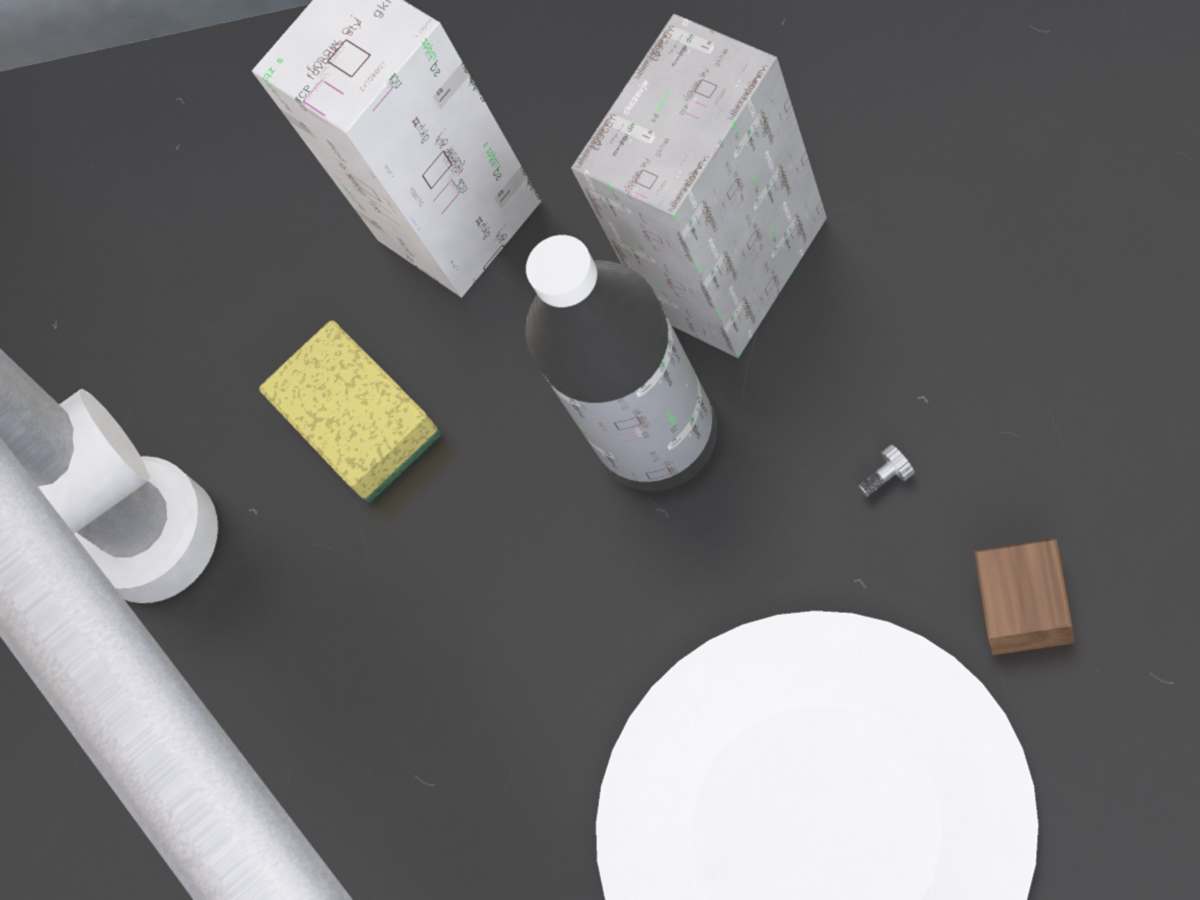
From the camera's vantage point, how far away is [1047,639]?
1.022 metres

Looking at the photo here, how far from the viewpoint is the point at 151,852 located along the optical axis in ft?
3.650

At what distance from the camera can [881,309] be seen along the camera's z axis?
1.125m

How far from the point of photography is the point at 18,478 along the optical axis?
2.636ft

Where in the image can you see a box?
[705,182]

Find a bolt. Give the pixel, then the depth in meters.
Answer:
[888, 470], 1.076 meters

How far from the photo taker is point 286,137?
126.3 centimetres

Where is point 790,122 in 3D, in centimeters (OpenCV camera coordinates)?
(9.6, -16.6, 105.1)

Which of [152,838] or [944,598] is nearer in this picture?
[152,838]

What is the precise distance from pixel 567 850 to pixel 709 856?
7.5cm

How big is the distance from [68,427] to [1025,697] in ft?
1.637

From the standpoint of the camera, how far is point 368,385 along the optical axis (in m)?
1.151

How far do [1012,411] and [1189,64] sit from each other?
0.733 ft

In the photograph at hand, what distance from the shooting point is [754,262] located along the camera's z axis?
3.586ft

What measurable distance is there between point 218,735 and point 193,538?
38.7 cm

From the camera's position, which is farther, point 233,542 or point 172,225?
point 172,225

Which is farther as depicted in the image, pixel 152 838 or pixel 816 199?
pixel 816 199

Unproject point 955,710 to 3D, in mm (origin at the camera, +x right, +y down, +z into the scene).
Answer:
(175, 128, 1022)

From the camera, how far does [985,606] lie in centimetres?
101.7
